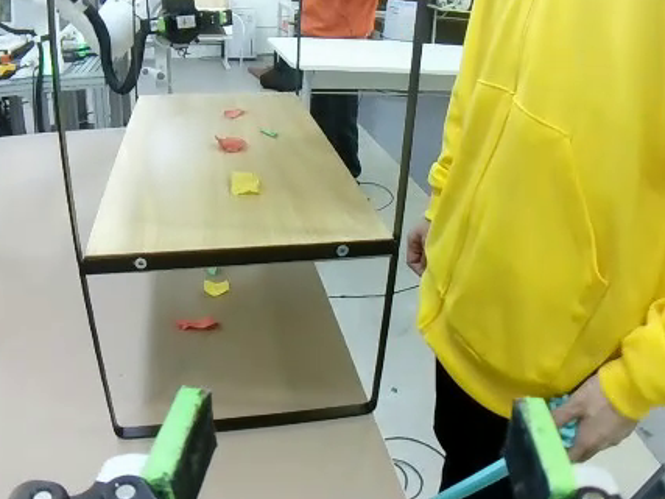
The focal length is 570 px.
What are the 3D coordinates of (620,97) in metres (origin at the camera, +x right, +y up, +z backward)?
(0.222, 0.115, -0.389)

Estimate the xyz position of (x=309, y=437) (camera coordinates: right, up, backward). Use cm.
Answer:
(-1.7, -14.0, -41.1)

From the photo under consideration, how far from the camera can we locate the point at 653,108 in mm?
375

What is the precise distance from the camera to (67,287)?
0.612 m

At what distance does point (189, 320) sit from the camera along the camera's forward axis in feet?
1.780

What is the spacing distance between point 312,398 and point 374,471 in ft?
0.290

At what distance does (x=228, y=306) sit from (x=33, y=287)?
0.259 m

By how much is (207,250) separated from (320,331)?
183 mm

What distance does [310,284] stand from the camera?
0.588 meters

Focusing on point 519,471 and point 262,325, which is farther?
point 262,325

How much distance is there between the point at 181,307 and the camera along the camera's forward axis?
565mm

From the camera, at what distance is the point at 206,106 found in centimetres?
63.6

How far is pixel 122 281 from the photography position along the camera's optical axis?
2.029ft

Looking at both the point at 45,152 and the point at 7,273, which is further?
the point at 45,152

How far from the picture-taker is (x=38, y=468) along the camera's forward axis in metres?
0.379

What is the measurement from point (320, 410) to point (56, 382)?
0.245 m

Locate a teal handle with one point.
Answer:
[469,488]

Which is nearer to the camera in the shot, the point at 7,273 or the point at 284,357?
the point at 284,357
